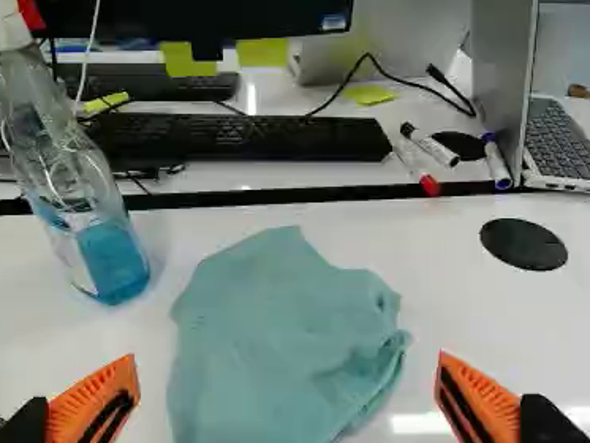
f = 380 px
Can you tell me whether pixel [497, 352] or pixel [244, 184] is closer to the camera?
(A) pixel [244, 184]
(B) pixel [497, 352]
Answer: B
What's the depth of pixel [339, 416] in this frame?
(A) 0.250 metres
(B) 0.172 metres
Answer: A
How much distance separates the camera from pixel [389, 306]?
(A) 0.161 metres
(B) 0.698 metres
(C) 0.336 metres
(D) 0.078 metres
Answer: C
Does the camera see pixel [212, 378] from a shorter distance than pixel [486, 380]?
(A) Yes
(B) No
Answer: B
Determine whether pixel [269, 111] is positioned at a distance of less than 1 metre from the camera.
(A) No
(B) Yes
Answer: B
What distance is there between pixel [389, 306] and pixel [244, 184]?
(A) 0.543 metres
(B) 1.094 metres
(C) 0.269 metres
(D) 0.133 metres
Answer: C
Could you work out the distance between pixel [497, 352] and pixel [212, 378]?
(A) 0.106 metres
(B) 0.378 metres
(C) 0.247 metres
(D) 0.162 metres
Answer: C
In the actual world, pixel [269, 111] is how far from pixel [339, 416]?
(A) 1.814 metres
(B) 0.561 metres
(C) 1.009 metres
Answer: B
